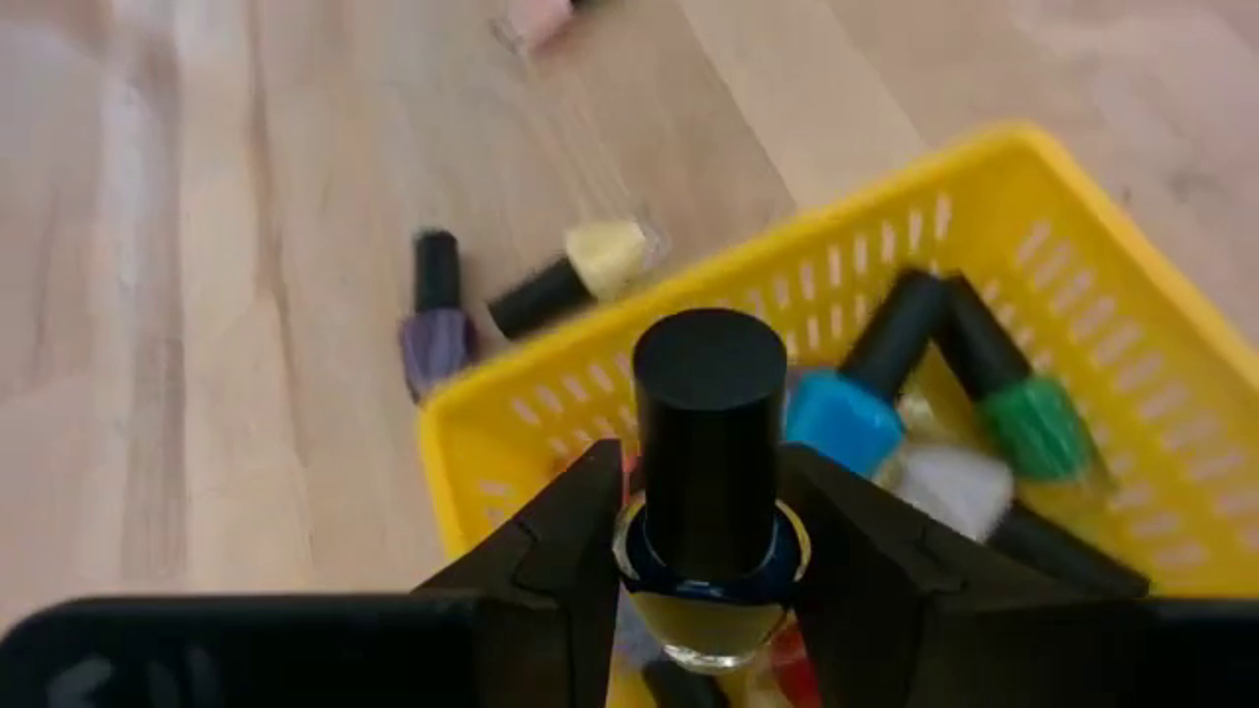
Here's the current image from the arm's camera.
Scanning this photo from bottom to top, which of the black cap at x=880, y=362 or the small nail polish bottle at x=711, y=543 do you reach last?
the black cap
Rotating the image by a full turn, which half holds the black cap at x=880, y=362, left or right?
right
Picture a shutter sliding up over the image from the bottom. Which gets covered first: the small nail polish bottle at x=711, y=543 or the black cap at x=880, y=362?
the small nail polish bottle
